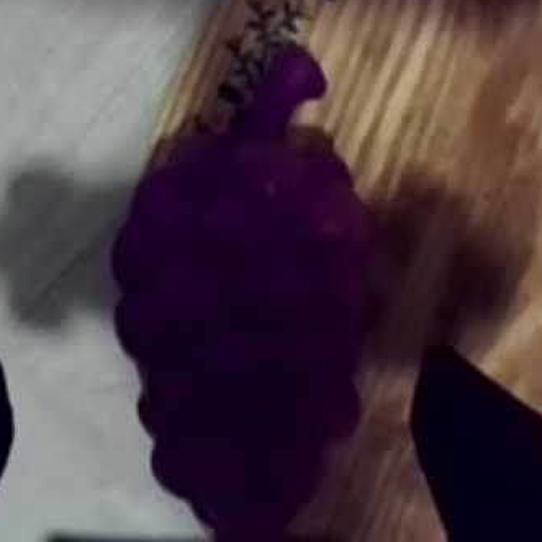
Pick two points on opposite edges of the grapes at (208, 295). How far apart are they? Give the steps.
Actual span ≈ 5.6 cm
Opposite edges: (119, 299), (368, 290)
Span in the image = √((368 - 119)² + (299 - 290)²) = 249 px
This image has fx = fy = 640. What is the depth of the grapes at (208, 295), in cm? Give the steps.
Depth = focal length × actual span / span in the image = 640 × 5.6 / 249 = 14.4 cm
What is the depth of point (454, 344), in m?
0.18
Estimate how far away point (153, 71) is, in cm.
18.1
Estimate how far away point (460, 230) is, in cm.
17.5
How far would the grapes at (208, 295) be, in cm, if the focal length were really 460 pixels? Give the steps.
Depth = focal length × actual span / span in the image = 460 × 5.6 / 249 = 10.3 cm
